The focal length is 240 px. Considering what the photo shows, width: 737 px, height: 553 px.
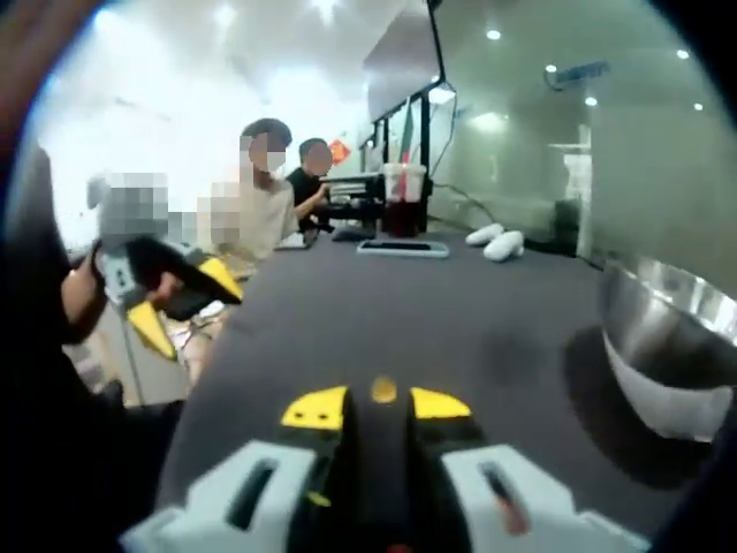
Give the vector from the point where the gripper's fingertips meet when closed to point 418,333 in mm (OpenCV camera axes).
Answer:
(22, -11, 66)

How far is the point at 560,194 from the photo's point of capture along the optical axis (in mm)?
509

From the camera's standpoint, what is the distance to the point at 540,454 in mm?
77

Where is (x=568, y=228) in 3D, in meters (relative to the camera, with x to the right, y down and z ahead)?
(0.522, -0.140, 0.507)

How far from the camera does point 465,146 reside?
3.001 ft

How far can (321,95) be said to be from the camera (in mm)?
2082

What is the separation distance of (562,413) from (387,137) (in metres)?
1.322

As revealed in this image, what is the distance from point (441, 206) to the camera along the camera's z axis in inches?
48.52

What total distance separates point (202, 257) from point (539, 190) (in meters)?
0.805

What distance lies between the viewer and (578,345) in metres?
0.159

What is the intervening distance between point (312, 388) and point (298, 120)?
9.431 feet

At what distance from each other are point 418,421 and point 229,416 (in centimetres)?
10.3

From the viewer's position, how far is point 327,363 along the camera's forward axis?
0.155 metres

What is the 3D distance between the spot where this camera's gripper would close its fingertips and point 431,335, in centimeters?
7.1

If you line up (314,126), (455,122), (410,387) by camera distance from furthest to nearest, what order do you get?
(314,126)
(455,122)
(410,387)

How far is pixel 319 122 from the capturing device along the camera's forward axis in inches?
86.87

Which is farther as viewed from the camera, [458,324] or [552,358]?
[458,324]

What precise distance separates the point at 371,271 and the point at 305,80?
293.7 centimetres

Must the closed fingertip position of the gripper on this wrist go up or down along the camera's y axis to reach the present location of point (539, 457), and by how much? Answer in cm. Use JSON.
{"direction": "down", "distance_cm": 3.4}

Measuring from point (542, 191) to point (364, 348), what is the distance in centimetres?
71.7

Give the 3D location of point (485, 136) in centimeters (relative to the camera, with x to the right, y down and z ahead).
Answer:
(42.2, -56.6, 77.0)

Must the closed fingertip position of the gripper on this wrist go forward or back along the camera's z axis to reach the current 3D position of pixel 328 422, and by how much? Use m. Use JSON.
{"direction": "back", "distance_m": 0.057}

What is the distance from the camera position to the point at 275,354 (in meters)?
0.160

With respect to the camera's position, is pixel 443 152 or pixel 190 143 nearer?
pixel 443 152

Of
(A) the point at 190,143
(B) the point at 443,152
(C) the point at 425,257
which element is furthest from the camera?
(A) the point at 190,143

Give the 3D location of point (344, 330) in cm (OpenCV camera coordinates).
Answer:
(-2.8, 4.2, 19.7)
